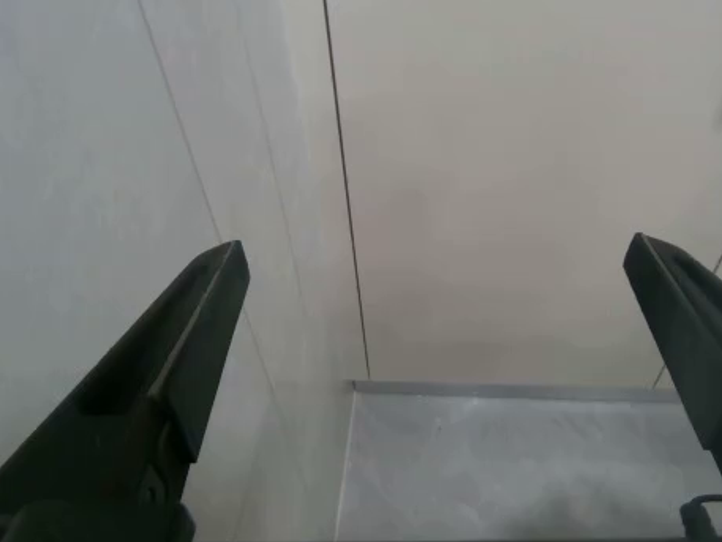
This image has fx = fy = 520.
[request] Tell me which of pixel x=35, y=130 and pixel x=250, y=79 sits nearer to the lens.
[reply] pixel x=35, y=130
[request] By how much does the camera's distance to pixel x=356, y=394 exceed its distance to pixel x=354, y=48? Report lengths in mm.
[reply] 430
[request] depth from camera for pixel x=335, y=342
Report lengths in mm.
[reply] 635
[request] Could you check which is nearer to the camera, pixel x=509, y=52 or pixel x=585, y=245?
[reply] pixel x=509, y=52
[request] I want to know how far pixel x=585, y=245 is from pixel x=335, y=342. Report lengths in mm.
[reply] 307
